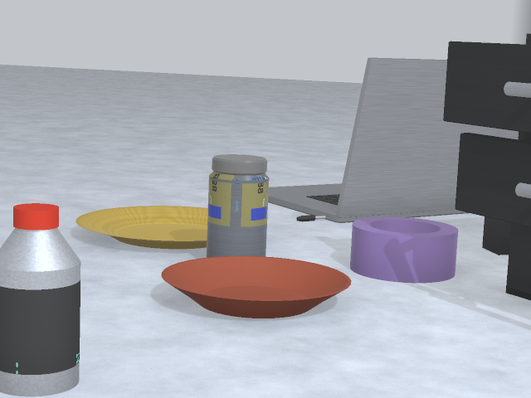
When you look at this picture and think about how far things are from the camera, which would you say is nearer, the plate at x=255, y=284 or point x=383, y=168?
The plate at x=255, y=284

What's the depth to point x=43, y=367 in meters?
About 0.69 meters

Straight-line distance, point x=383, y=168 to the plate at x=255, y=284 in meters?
About 0.43 meters

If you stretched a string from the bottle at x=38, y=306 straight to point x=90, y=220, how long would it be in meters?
About 0.56 meters

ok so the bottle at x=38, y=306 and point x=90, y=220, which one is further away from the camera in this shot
Point x=90, y=220

